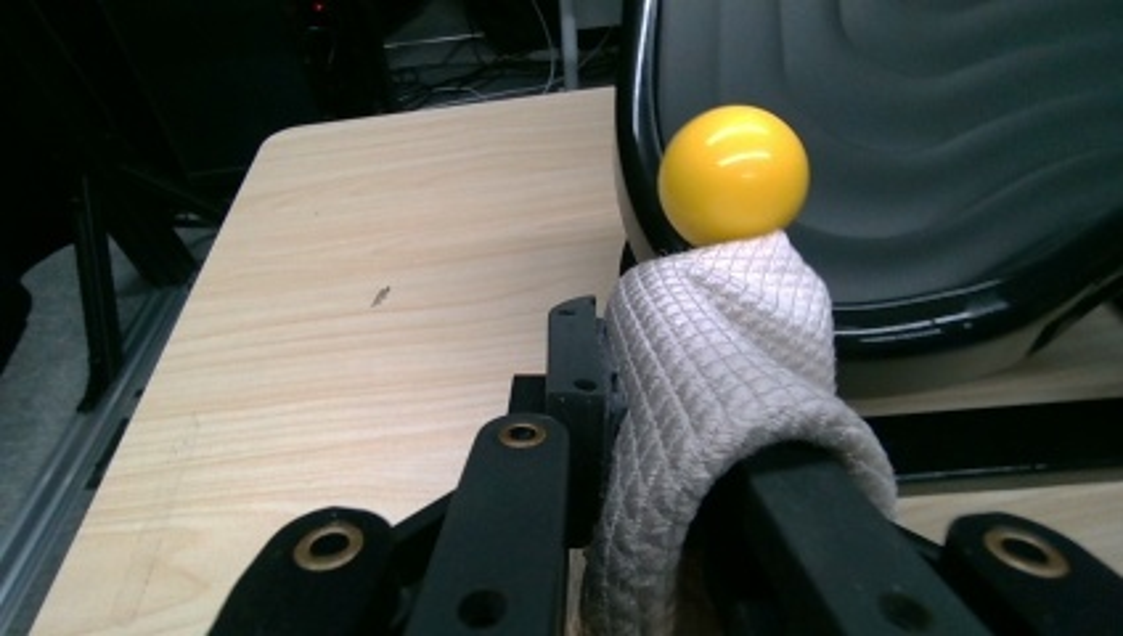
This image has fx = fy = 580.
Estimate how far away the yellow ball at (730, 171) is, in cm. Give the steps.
Real span ≈ 3.0 cm
Edge pixels: (659, 185), (807, 158)
Span in pixels = √((807 − 659)² + (185 − 158)²) = 150 px
Distance = focal length × real span / span in pixels = 580 × 3.0 / 150 = 11.6 cm
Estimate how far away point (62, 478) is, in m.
0.966
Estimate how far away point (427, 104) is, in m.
1.857
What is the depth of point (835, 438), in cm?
6.9
